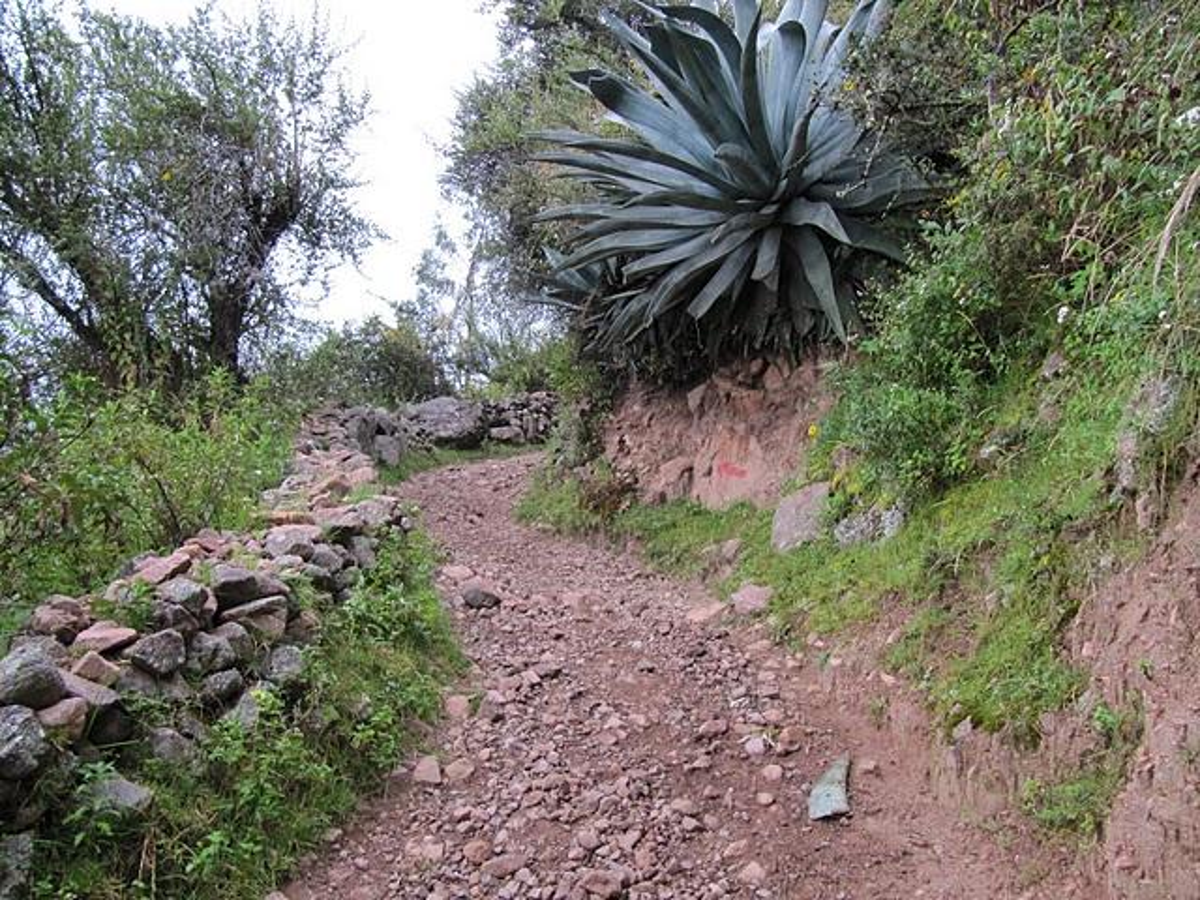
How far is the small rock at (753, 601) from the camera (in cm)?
364.4
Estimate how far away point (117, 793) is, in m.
1.980
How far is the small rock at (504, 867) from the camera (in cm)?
217.6
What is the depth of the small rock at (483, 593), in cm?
387.3
